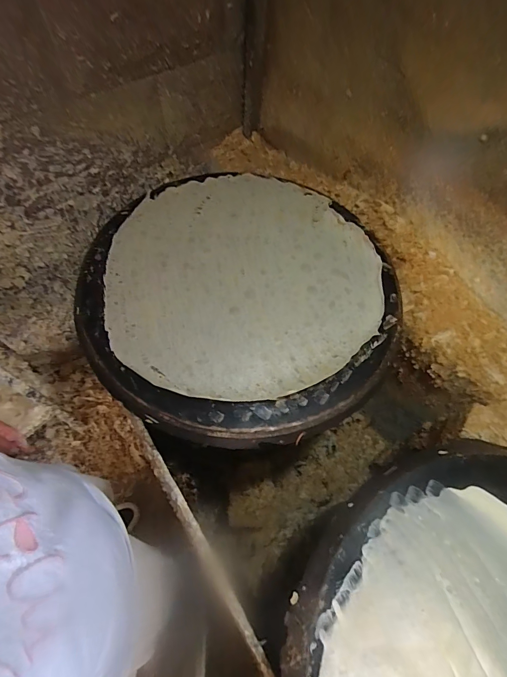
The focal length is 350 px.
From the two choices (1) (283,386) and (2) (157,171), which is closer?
(1) (283,386)

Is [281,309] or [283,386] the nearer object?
[283,386]

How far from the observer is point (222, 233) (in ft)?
2.206

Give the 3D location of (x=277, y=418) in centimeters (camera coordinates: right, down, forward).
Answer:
(3.9, 12.8, 55.9)

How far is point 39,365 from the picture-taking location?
1.064 meters

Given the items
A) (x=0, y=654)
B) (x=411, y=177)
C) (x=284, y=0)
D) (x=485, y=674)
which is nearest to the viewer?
(x=0, y=654)

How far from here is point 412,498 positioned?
0.503m

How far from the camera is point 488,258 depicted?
28.64 inches

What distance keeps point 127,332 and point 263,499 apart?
60.4 centimetres

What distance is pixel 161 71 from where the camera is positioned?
63.3 centimetres

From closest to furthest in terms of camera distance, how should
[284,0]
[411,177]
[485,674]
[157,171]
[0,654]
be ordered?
[0,654] < [485,674] < [284,0] < [411,177] < [157,171]

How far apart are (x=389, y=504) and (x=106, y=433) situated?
0.940 metres

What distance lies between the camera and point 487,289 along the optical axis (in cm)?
76.2

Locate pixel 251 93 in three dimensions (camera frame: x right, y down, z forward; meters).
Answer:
(-0.005, -0.557, 0.789)

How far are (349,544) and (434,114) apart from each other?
739mm

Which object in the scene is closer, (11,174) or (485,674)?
(485,674)

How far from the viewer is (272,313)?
63.3 cm

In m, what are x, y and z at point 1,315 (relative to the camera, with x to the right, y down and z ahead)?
(-0.624, -0.057, 0.855)

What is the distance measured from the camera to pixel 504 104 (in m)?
0.550

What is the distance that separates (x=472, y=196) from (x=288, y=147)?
0.435 meters

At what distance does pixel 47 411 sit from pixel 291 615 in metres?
0.794

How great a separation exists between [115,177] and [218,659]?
4.111 feet

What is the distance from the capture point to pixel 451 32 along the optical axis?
547mm
